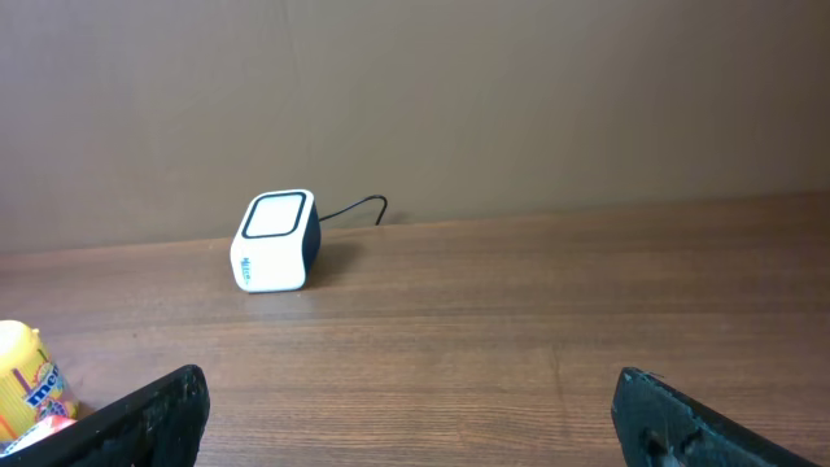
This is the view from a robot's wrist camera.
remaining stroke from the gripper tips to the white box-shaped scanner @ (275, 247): 363 millimetres
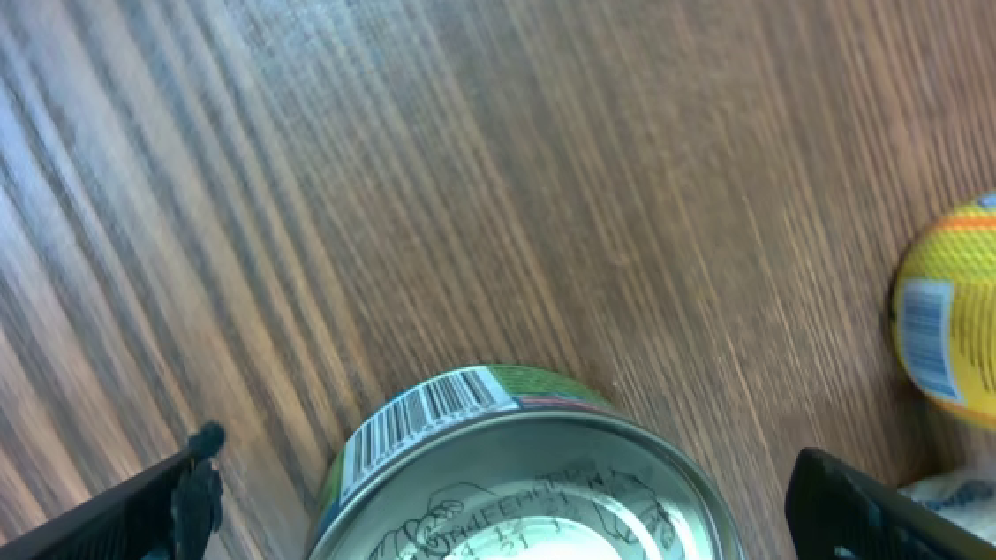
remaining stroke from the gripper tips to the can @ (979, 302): 35 millimetres
